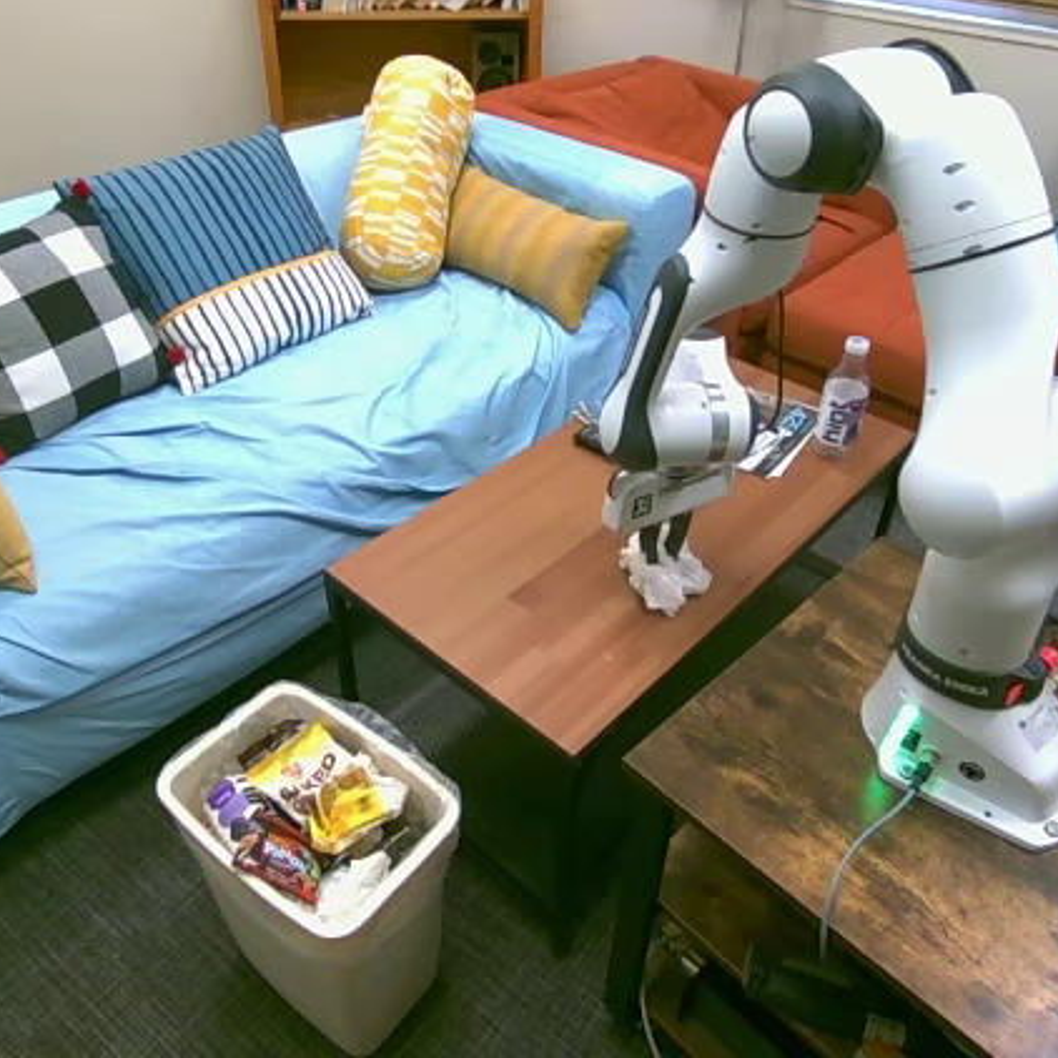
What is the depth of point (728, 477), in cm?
132.0
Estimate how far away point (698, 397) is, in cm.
110.5
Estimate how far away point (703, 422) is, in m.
1.093
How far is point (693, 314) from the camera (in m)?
1.003
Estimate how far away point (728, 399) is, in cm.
110.9
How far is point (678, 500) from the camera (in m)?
1.283
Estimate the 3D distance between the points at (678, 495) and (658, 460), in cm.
20.6
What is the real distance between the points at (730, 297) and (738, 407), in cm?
15.9
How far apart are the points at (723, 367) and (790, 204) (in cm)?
25.2
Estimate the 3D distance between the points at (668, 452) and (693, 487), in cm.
21.8
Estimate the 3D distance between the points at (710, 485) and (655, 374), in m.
0.311
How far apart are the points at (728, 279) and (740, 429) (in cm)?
19.6
